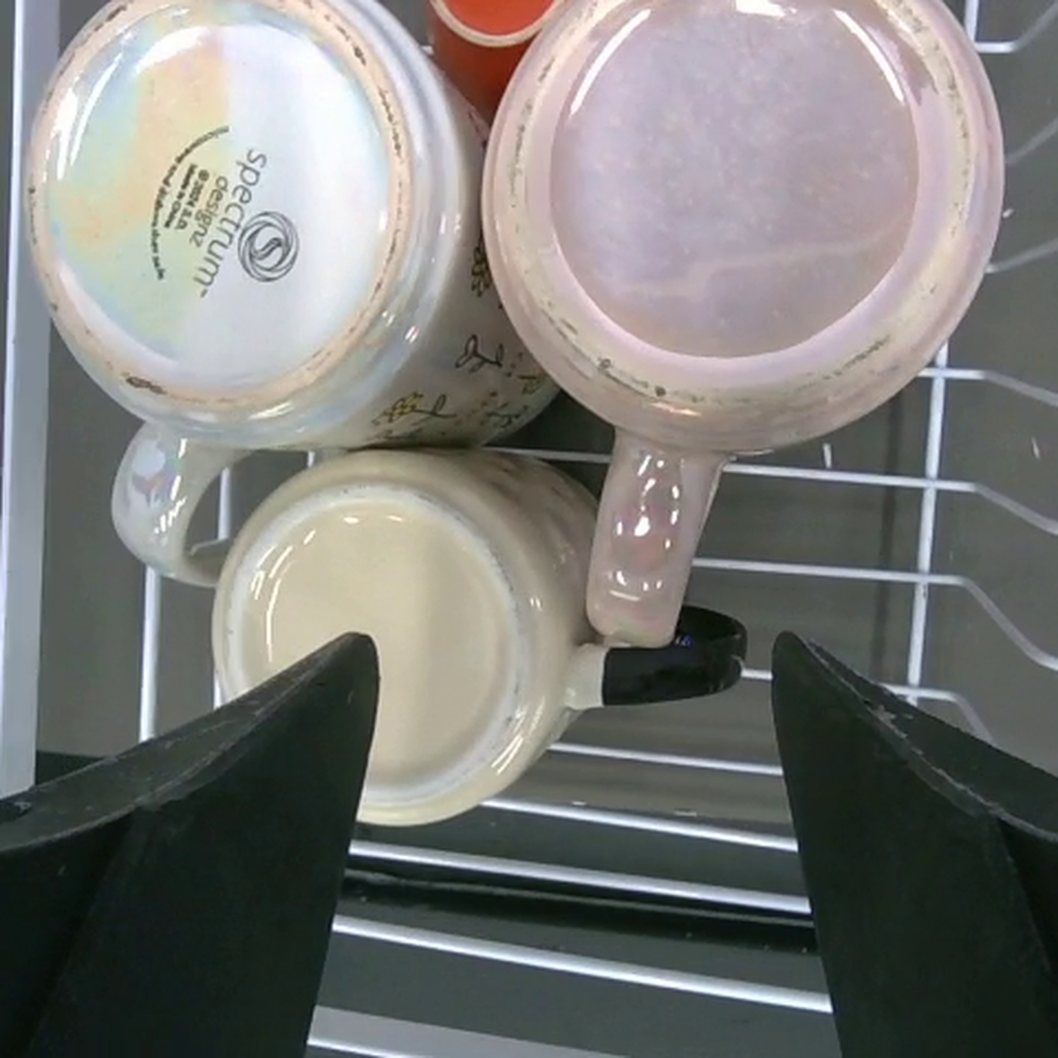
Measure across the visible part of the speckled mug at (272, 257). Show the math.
Physical size ≈ 8.1 cm
Edge pixels: (57, 326), (477, 192)
Size in pixels = √((477 - 57)² + (326 - 192)²) = 441 px
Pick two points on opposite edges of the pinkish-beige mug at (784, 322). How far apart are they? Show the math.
Physical size ≈ 7.2 cm
Edge pixels: (514, 322), (957, 322)
Size in pixels = 957 - 514 = 443 px
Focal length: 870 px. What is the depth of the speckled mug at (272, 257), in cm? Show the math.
Depth = focal length × physical size / size in pixels = 870 × 8.1 / 441 = 16.0 cm
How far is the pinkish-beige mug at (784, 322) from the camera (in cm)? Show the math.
Depth = focal length × physical size / size in pixels = 870 × 7.2 / 443 = 14.1 cm
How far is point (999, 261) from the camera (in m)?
0.258
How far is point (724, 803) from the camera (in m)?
0.278
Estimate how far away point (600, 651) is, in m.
0.187
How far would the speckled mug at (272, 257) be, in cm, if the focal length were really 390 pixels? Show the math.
Depth = focal length × physical size / size in pixels = 390 × 8.1 / 441 = 7.2 cm
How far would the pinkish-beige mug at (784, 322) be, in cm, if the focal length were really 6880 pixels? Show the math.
Depth = focal length × physical size / size in pixels = 6880 × 7.2 / 443 = 111.8 cm
